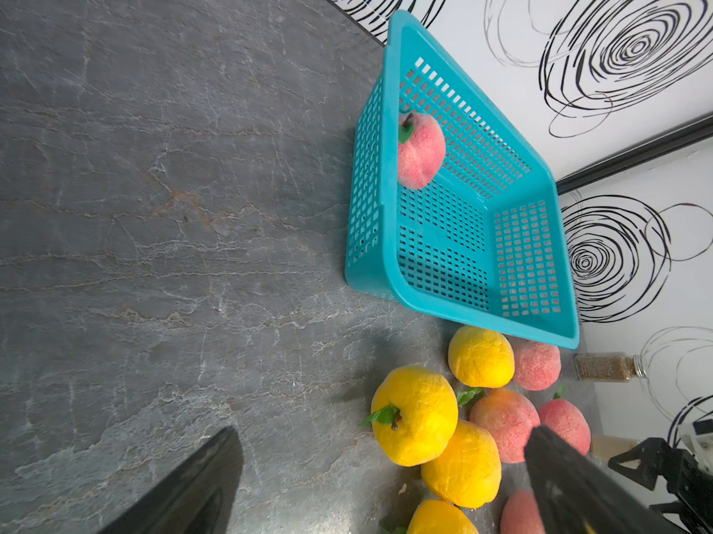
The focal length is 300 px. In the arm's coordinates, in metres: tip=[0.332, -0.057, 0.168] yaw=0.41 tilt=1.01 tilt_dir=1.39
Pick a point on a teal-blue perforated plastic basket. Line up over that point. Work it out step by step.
Teal-blue perforated plastic basket: at (458, 247)
Spot straight below the gripper: (229, 402)
Offset right in the picture ≈ 0.284 m
Offset up in the picture ≈ 0.181 m
Picture right, in the arm's axes = (cos(yaw), sin(yaw)) = (cos(0.41), sin(0.41)) = (0.917, 0.399)
Picture up, in the arm's axes = (-sin(yaw), cos(yaw)) = (-0.399, 0.917)
Move = offset right * picture right + offset up * picture up = 0.284 * (0.917, 0.399) + 0.181 * (-0.399, 0.917) = (0.188, 0.279) m
New position = tip + move = (0.332, -0.057) + (0.188, 0.279) = (0.520, 0.222) m
Length of the move = sqrt(0.188^2 + 0.279^2) = 0.336 m
Lined up before moving (within 0.02 m)? 0.336 >= 0.02, so no
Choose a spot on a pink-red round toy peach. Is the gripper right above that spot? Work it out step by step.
Pink-red round toy peach: at (419, 130)
Spot straight below the gripper: (229, 402)
Offset right in the picture ≈ 0.130 m
Offset up in the picture ≈ 0.246 m
Picture right, in the arm's axes = (cos(yaw), sin(yaw)) = (cos(0.41), sin(0.41)) = (0.917, 0.399)
Picture up, in the arm's axes = (-sin(yaw), cos(yaw)) = (-0.399, 0.917)
Move = offset right * picture right + offset up * picture up = 0.130 * (0.917, 0.399) + 0.246 * (-0.399, 0.917) = (0.021, 0.277) m
New position = tip + move = (0.332, -0.057) + (0.021, 0.277) = (0.353, 0.220) m
Length of the move = sqrt(0.021^2 + 0.277^2) = 0.278 m
Lined up (within 0.02 m)? 0.278 >= 0.02, so no
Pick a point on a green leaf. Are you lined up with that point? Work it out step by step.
Green leaf: at (470, 394)
Spot straight below the gripper: (229, 402)
Offset right in the picture ≈ 0.263 m
Offset up in the picture ≈ -0.005 m (measured in the arm's xy plane; from this camera angle, the point appears above the landing spot)
Picture right, in the arm's axes = (cos(yaw), sin(yaw)) = (cos(0.41), sin(0.41)) = (0.917, 0.399)
Picture up, in the arm's axes = (-sin(yaw), cos(yaw)) = (-0.399, 0.917)
Move = offset right * picture right + offset up * picture up = 0.263 * (0.917, 0.399) + (-0.005) * (-0.399, 0.917) = (0.243, 0.100) m
New position = tip + move = (0.332, -0.057) + (0.243, 0.100) = (0.575, 0.043) m
Length of the move = sqrt(0.243^2 + 0.100^2) = 0.263 m
Lined up (within 0.02 m)? 0.263 >= 0.02, so no
